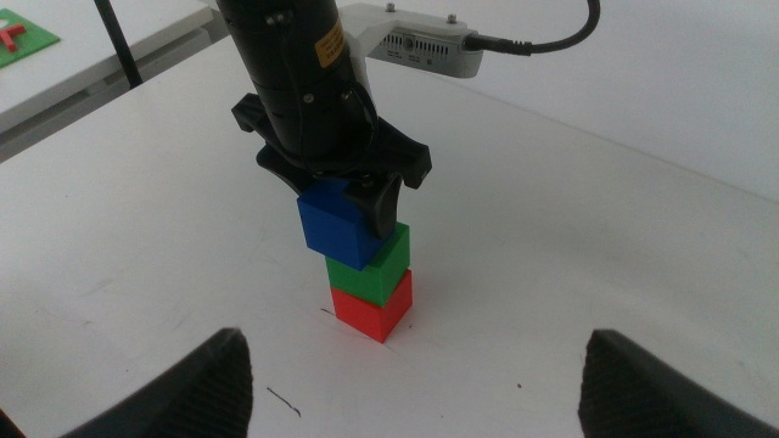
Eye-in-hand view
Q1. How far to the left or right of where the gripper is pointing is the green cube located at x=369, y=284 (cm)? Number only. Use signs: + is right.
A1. -2.4

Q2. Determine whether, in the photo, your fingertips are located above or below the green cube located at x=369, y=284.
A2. below

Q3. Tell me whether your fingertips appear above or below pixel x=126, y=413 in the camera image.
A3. above

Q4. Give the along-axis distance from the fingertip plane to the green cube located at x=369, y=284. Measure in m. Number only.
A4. 0.282

